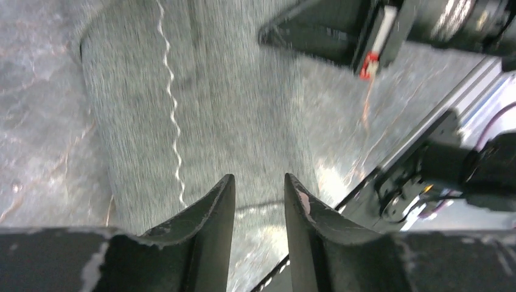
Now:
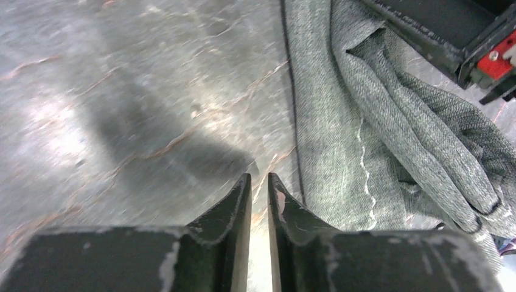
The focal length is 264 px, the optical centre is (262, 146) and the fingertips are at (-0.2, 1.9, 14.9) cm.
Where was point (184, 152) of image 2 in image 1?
[19, 218]
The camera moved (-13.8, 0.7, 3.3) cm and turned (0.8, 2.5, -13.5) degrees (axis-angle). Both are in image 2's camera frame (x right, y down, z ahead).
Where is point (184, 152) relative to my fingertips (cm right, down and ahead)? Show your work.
Match in image 1: (19, 218)
Lens distortion: small
With the camera's turn undone = (19, 218) rotated by (-0.8, -2.5, 13.5) degrees = (-15, 162)
Parallax in x = -15 - 184 = -199 px
Pixels from centre = -15 - 262 = -277 px
Depth = (focal length × move right - pixels from centre × move ahead) / parallax = (264 × (-13.8) - (-277) × 3.3) / (-199) = (-3643.2 - (-914.1)) / (-199) = -2729.1 / (-199) = 13.7 cm
Right of the camera = (x - centre x) × depth / focal length = (184 - 262) × 13.7 / 264 = -4.0 cm
Down from the camera = (y - centre y) × depth / focal length = (152 - 146) × 13.7 / 264 = 0.3 cm
Offset = (right, down, depth) - fingertips = (-4.0, 0.3, 13.7) - (-0.2, 1.9, 14.9) = (-3.8, -1.6, -1.2) cm
If I closed now, would that point be between the fingertips? no
